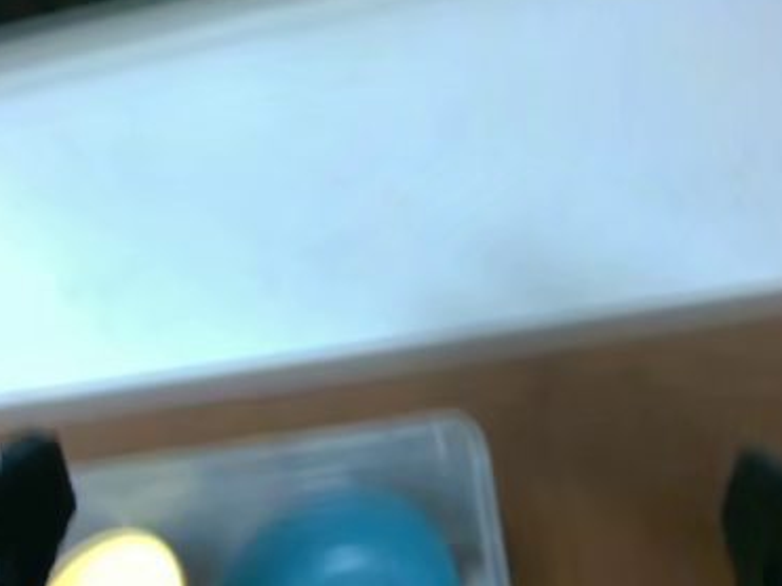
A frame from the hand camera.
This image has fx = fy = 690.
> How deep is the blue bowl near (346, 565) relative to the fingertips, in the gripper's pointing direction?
27.2 centimeters
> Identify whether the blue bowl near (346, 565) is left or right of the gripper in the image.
left
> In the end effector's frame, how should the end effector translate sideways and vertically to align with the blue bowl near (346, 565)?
3.0 centimeters left; 33.4 centimeters down
